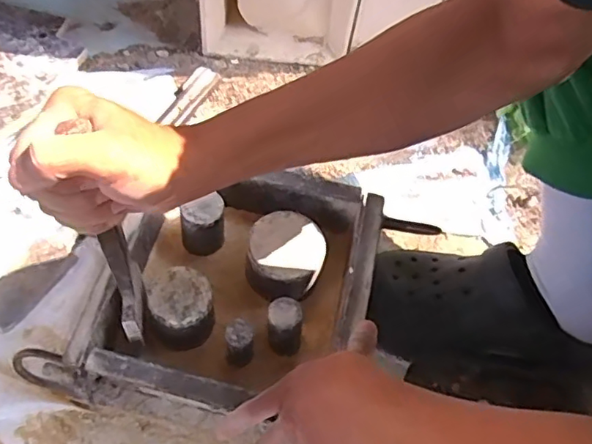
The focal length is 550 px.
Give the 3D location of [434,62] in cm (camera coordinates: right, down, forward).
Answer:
(8.4, -9.7, 34.4)

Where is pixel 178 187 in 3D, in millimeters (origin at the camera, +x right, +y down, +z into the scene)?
(-69, -20, 323)

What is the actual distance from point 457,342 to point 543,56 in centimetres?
30.8

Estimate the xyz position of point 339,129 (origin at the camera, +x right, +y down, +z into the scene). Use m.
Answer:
(0.027, -0.059, 0.353)

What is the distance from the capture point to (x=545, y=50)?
357 mm

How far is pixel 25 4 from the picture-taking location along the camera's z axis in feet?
2.509

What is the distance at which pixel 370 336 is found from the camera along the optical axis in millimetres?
468

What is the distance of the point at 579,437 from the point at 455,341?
356 millimetres

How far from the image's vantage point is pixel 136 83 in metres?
0.738

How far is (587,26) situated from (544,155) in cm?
17.0

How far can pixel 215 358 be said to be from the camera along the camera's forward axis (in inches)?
20.29

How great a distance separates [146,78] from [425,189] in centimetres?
39.8

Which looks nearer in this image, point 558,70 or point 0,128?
point 558,70

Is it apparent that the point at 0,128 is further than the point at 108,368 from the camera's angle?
Yes

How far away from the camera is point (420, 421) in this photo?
0.885ft

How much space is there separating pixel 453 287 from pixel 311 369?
0.214 meters

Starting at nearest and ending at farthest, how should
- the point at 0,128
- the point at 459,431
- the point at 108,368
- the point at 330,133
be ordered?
the point at 459,431, the point at 330,133, the point at 108,368, the point at 0,128

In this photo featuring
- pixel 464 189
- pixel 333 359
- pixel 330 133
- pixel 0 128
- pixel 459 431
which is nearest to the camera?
pixel 459 431

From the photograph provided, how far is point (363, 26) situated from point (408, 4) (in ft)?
0.208

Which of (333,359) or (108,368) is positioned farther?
(108,368)

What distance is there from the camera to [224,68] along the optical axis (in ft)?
2.539

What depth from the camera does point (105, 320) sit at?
47.3cm

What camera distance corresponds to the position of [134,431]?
0.533 m
